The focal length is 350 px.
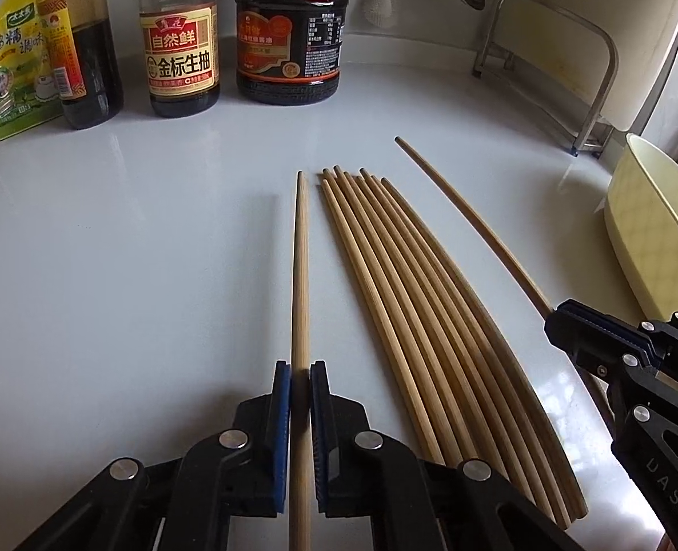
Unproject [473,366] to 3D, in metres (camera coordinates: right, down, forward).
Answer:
(0.064, 0.042, 0.153)

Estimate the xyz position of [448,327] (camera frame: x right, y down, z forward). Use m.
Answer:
(0.054, 0.025, 0.164)

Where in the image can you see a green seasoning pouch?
(14, 73)

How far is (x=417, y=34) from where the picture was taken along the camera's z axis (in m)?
0.40

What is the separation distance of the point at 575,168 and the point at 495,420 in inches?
13.40

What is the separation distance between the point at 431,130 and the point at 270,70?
0.510ft

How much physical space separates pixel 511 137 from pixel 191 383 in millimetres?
380

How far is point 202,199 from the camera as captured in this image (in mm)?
203

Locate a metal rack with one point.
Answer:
(612,71)

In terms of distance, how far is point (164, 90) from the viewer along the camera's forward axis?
0.782 feet

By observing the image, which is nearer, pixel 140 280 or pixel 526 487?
pixel 526 487

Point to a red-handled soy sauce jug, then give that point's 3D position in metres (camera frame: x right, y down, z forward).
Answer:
(291,27), at (-0.032, -0.202, 0.232)

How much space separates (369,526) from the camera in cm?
11.1

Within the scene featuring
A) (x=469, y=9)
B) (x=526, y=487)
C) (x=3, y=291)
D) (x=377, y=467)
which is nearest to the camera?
(x=377, y=467)

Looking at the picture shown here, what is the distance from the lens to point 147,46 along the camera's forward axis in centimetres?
20.8

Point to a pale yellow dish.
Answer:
[671, 233]

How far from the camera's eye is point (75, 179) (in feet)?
0.67

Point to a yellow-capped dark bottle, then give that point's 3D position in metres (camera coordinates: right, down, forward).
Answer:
(80, 27), at (-0.204, -0.209, 0.173)

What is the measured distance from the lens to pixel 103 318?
0.14 meters

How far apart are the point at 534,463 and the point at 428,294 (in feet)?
0.33

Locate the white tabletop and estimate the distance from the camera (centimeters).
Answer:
[100,273], 15.9 centimeters

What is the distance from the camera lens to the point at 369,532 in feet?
0.36

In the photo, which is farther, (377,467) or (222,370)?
(222,370)
